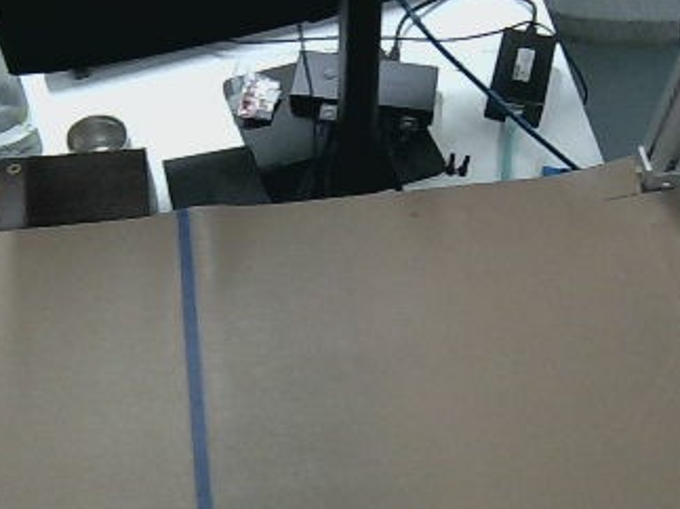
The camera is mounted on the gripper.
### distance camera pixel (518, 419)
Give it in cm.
67.0

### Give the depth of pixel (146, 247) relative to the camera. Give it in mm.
747

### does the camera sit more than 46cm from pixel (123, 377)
Yes

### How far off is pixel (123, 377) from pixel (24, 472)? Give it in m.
0.091

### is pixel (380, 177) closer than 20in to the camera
No

